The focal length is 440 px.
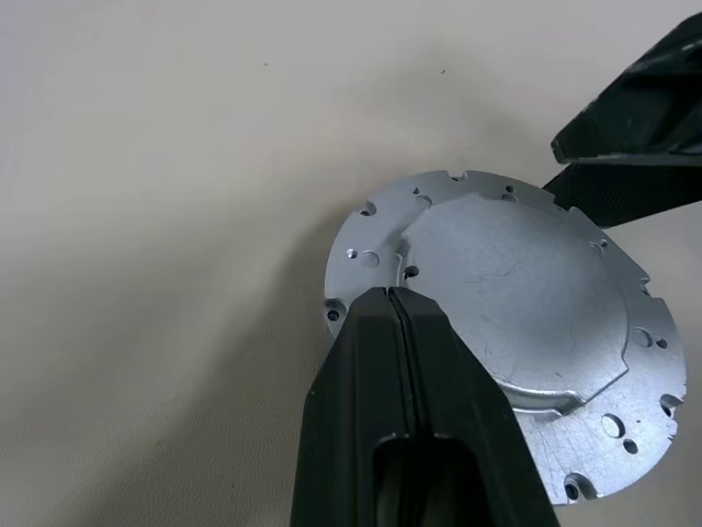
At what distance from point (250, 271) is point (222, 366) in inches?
1.21

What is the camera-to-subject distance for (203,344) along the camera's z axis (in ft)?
0.39

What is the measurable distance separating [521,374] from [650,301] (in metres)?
0.05

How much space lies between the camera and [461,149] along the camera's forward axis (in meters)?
0.18

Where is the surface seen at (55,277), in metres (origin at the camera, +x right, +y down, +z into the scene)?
(-0.085, 0.003, 0.122)

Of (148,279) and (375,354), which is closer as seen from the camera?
(375,354)

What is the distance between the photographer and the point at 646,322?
11.3 centimetres

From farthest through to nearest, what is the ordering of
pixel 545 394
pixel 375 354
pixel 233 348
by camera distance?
pixel 233 348, pixel 545 394, pixel 375 354

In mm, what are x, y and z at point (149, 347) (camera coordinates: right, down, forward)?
(-55, 22, 116)

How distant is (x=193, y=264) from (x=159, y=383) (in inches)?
1.47

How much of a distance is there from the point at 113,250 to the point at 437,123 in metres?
0.14

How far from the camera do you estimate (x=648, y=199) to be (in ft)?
0.46

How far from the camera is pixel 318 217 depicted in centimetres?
15.0

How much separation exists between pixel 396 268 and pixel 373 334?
45mm

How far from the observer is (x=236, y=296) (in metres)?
0.13

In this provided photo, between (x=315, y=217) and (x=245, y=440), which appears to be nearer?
(x=245, y=440)

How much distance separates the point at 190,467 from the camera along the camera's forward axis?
10.4 cm

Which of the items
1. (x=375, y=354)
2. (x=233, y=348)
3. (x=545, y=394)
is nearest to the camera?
(x=375, y=354)

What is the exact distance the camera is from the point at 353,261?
115mm

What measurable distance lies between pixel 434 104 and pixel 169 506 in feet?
0.59

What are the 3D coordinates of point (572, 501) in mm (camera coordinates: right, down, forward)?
(45, 49, 89)

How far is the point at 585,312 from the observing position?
108 mm

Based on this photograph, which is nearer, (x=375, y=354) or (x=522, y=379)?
(x=375, y=354)
